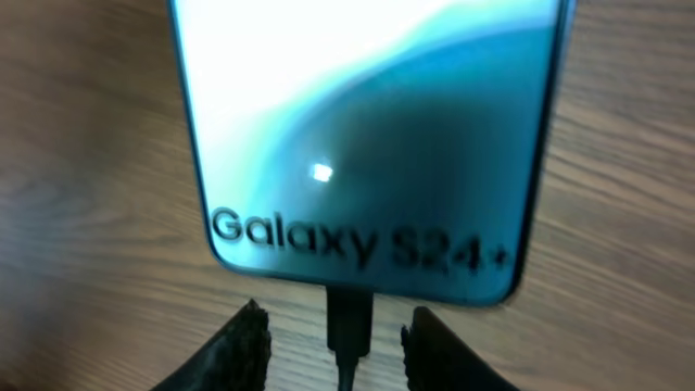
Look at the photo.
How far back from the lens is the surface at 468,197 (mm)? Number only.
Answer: 69
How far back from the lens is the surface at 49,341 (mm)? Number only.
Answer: 299
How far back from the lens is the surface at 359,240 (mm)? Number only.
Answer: 78
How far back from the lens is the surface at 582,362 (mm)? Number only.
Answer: 217
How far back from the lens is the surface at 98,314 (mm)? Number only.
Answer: 286
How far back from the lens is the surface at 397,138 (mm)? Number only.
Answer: 68
